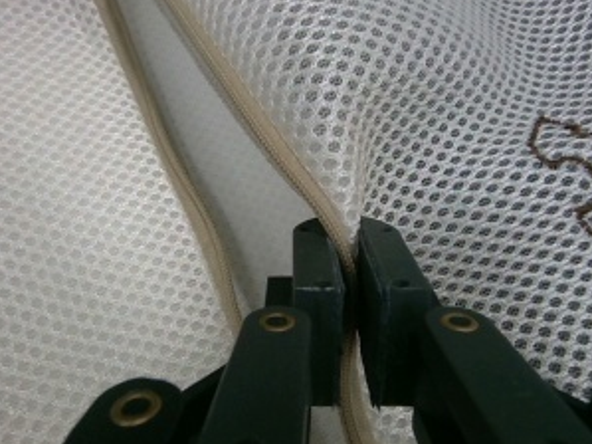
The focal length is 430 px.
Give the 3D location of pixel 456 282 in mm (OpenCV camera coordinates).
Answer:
(56, 21, 150)

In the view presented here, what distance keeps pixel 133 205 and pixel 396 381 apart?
4.89 inches

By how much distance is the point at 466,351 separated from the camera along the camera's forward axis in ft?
0.203

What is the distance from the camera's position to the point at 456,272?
15.1cm

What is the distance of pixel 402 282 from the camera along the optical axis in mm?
80

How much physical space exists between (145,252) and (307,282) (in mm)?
98

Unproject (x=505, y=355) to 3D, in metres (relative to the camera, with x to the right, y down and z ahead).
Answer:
(0.030, 0.019, 0.061)

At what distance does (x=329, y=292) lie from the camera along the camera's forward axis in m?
0.080

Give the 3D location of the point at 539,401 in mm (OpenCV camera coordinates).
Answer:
(30, 22, 52)

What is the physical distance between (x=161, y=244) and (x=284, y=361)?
113 millimetres

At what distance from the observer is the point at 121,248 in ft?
0.519

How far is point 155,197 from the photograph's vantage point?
0.551ft

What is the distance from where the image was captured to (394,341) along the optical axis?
0.253 ft

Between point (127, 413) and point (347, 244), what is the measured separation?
0.201 ft

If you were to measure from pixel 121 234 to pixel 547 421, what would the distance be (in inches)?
5.81

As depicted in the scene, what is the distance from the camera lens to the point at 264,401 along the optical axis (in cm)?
5.5

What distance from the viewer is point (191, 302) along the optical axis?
15.3cm
